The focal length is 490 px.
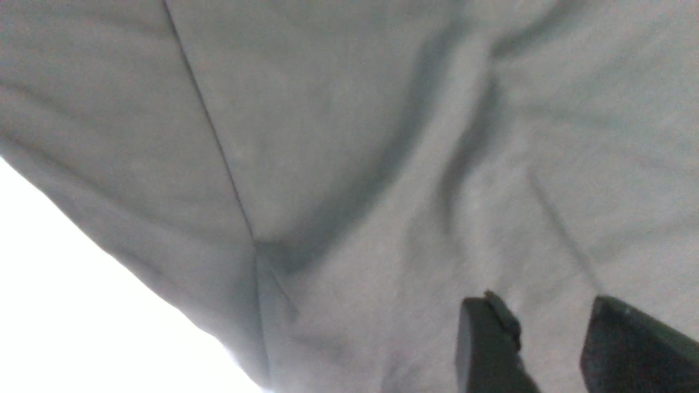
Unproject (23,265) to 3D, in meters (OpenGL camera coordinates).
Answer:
(-0.202, -0.036, -0.299)

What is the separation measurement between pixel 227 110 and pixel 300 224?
82mm

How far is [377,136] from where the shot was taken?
12.04 inches

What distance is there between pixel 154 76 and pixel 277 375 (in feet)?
0.641

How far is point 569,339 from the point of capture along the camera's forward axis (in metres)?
0.304

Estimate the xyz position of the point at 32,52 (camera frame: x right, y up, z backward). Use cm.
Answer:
(-19.9, 9.3, -30.2)

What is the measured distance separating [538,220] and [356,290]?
0.120 meters

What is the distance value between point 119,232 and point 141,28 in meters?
0.124

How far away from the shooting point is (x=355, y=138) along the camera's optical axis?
0.305 meters

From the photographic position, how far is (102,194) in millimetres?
299

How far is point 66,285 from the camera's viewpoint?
0.299m

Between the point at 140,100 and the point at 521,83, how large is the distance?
0.768 ft

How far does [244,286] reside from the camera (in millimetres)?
299

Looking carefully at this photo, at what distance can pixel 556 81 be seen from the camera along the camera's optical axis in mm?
311

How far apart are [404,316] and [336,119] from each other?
127 millimetres

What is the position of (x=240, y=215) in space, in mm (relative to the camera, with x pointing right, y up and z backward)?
(-72, -6, -301)

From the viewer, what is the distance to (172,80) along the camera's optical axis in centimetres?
30.3

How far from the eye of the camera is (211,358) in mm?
296
